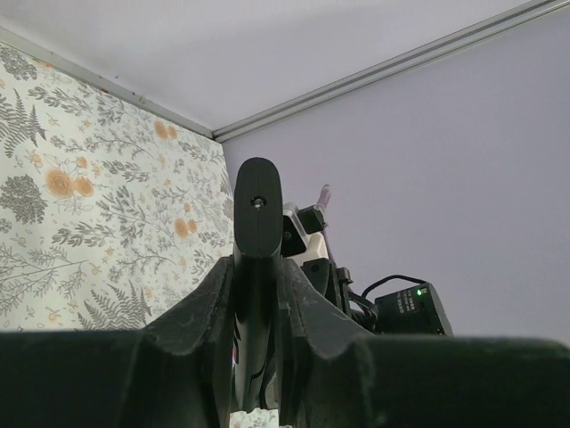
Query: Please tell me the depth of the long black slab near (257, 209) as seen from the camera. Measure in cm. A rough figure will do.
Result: 11 centimeters
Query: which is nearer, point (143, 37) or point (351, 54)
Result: point (143, 37)
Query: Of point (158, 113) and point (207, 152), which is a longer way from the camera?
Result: point (207, 152)
